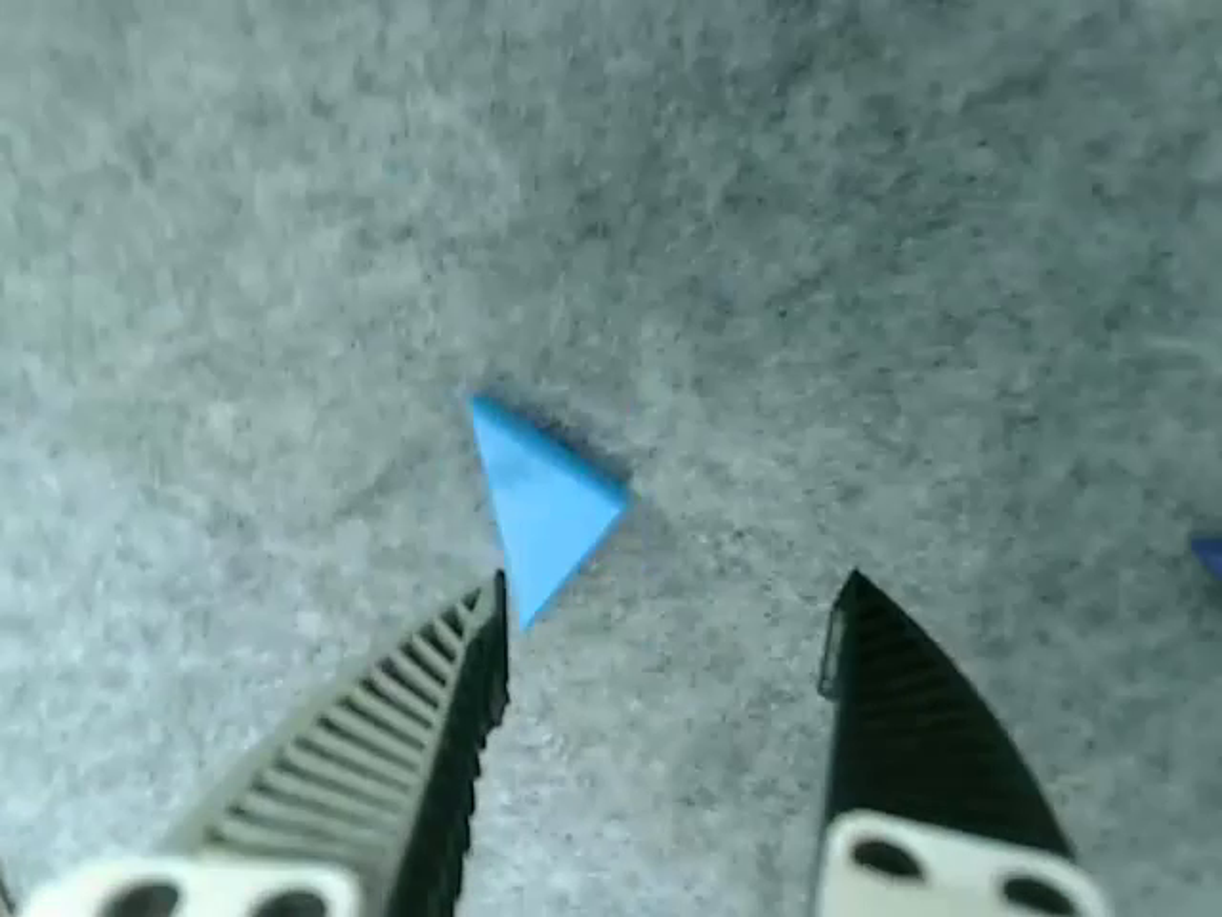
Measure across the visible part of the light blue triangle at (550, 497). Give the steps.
Real size ≈ 2.5 cm
Endpoints: (493, 512), (623, 479)
Size in the image = sqrt((623 - 493)^2 + (512 - 479)^2) = 134 px
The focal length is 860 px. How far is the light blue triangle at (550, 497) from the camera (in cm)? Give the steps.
Distance = focal length * real size / size in the image = 860 * 2.5 / 134 = 16.0 cm
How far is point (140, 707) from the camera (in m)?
0.184
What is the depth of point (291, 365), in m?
0.156
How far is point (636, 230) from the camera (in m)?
0.145
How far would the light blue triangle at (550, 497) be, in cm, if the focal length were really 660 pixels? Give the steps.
Distance = focal length * real size / size in the image = 660 * 2.5 / 134 = 12.3 cm
